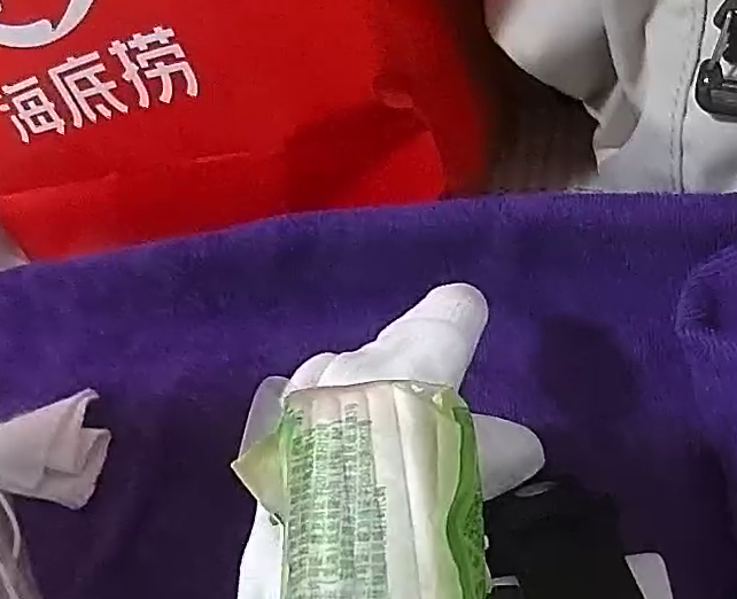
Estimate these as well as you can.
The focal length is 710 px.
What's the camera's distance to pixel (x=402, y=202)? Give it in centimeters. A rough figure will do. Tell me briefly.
The depth of pixel (x=402, y=202) is 23 cm.
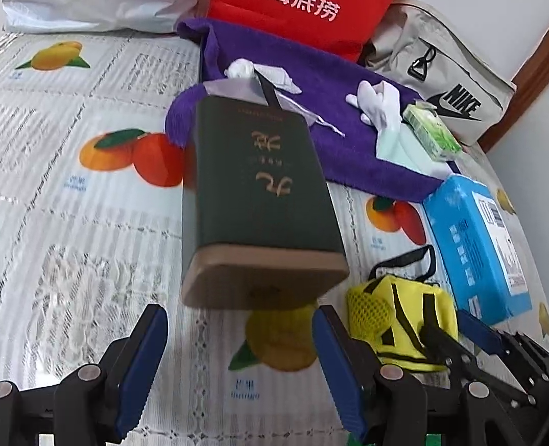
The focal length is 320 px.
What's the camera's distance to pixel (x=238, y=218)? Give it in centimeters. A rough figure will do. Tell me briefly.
The depth of pixel (x=238, y=218) is 14 cm.
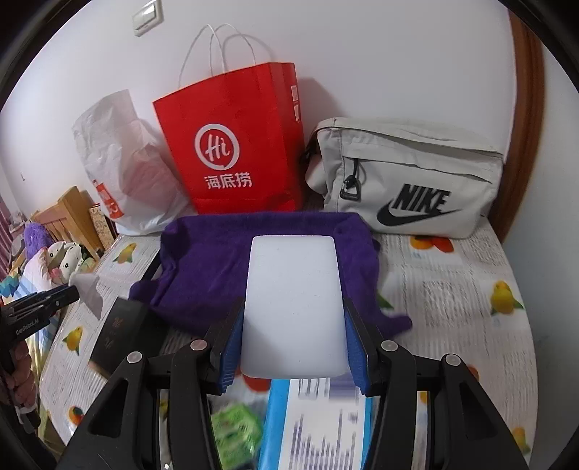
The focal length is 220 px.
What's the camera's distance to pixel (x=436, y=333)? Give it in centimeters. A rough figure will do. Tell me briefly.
The depth of pixel (x=436, y=333) is 22 cm.
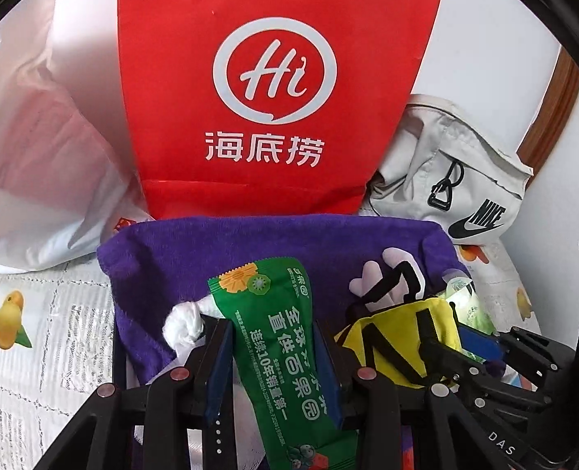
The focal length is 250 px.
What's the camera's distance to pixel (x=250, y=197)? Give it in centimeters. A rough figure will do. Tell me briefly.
The depth of pixel (x=250, y=197) is 23 cm.
